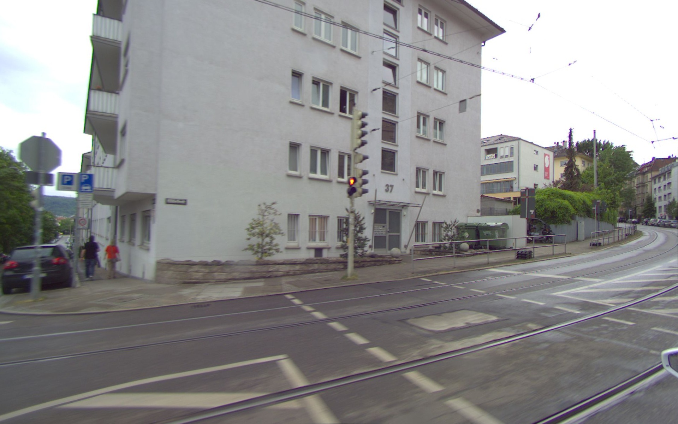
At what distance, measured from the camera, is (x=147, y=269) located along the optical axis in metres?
11.4

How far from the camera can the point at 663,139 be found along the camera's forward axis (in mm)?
17795

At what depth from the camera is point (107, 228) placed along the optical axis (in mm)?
23160

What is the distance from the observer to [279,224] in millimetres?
13429

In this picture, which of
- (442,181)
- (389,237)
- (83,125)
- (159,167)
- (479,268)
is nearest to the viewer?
(159,167)

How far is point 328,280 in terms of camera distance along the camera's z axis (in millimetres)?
10081

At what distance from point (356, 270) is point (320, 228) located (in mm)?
3860

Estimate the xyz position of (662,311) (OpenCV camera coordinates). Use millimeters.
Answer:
(5772, 1663, 6246)

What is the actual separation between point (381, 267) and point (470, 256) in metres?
5.75

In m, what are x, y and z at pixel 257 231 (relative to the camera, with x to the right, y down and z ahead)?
(-2.84, 0.56, 11.75)

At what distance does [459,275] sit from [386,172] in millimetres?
7263

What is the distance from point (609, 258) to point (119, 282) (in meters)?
19.3

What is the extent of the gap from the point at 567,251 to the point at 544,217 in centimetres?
795

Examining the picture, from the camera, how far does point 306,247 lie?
1409 cm

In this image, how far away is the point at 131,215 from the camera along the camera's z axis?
1601 cm

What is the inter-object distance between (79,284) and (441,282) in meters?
11.1

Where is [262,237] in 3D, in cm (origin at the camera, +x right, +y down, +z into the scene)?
(-263, 73, 1151)

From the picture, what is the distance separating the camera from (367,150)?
16225mm

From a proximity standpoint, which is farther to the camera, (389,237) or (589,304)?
(389,237)

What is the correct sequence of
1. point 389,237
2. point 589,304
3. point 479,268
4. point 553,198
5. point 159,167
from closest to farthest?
point 589,304 < point 159,167 < point 479,268 < point 389,237 < point 553,198

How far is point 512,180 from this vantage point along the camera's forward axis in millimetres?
64897

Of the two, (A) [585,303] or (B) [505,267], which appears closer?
(A) [585,303]

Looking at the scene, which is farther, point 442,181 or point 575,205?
point 575,205
